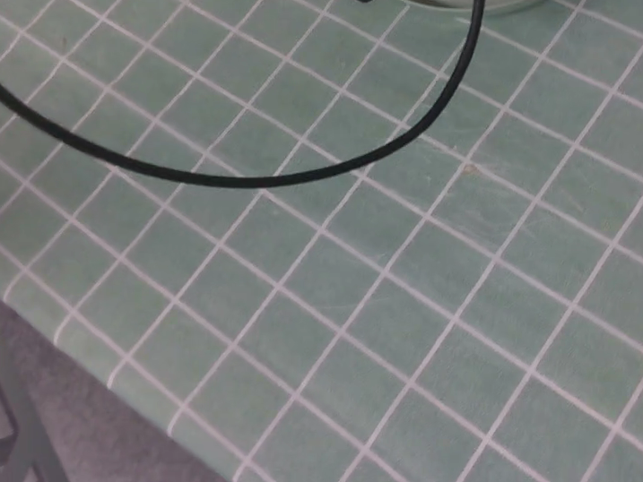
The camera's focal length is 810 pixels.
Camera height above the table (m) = 0.412
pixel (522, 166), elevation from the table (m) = 0.000
